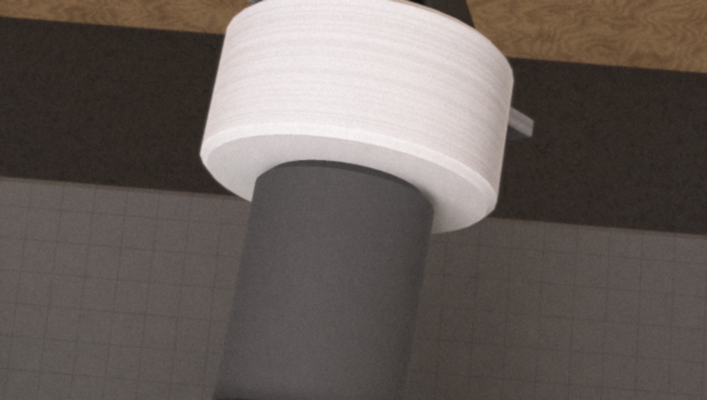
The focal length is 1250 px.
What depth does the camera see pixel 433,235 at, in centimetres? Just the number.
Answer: 46.2
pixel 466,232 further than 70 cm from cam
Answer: Nope.
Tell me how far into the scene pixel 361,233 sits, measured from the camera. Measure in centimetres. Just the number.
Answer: 30.8
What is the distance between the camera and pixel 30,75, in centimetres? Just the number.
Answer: 130.7
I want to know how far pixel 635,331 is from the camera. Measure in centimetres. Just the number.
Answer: 45.5
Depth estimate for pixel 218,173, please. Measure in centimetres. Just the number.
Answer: 34.2
